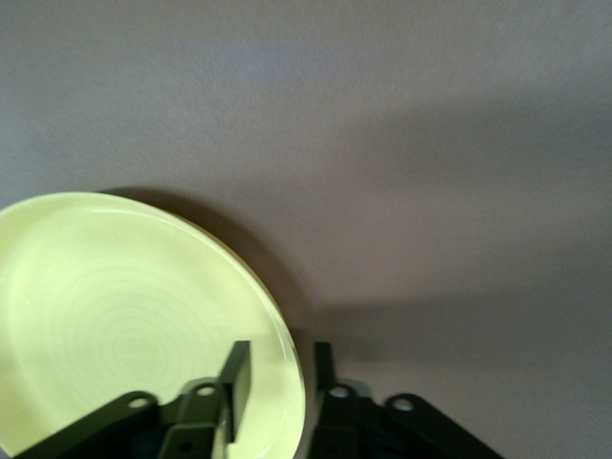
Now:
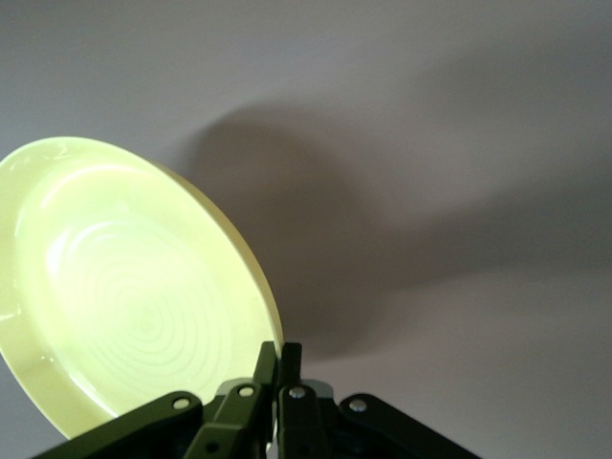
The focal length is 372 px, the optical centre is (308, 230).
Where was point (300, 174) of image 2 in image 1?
out of view
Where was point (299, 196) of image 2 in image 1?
out of view
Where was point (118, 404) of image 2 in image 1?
out of view
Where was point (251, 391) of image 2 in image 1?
on the gripper
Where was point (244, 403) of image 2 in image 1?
on the gripper
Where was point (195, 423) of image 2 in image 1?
on the gripper
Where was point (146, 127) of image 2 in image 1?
out of view
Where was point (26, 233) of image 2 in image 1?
out of view
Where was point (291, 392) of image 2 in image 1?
on the gripper
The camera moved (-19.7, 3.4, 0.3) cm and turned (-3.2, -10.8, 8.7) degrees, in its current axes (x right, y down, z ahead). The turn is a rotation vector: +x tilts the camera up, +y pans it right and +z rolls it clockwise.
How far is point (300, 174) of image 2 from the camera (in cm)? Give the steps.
In image 1: out of view, so can't triangulate
Depth by eye ≈ 22.6 cm
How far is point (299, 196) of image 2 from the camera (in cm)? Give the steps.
In image 1: out of view, so can't triangulate
Depth by eye ≈ 23.2 cm
